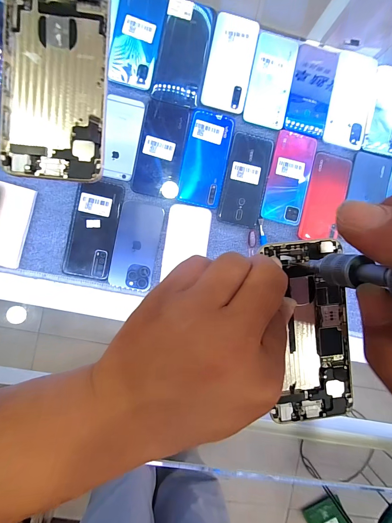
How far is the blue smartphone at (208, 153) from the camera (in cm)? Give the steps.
Edges: (214, 112), (196, 206)
Real size across the view: about 16.5 cm
Size in the image = sqrt((214 - 196)^2 + (206 - 112)^2) = 96 px
Focal length: about 270 px
Distance from the camera = focal length * real size / size in the image = 270 * 16.5 / 96 = 46.4 cm
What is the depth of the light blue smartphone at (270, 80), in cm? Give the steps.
Edges: (280, 35), (261, 126)
Real size across the view: about 16.2 cm
Size in the image = sqrt((280 - 261)^2 + (126 - 35)^2) = 93 px
Distance from the camera = focal length * real size / size in the image = 270 * 16.2 / 93 = 47.0 cm
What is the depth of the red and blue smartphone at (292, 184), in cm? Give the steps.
Edges: (298, 134), (278, 223)
Real size across the view: about 16.3 cm
Size in the image = sqrt((298 - 278)^2 + (223 - 134)^2) = 91 px
Distance from the camera = focal length * real size / size in the image = 270 * 16.3 / 91 = 48.4 cm
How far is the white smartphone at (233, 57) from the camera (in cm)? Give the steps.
Edges: (239, 16), (219, 109)
Real size across the view: about 16.5 cm
Size in the image = sqrt((239 - 219)^2 + (109 - 16)^2) = 95 px
Distance from the camera = focal length * real size / size in the image = 270 * 16.5 / 95 = 46.9 cm
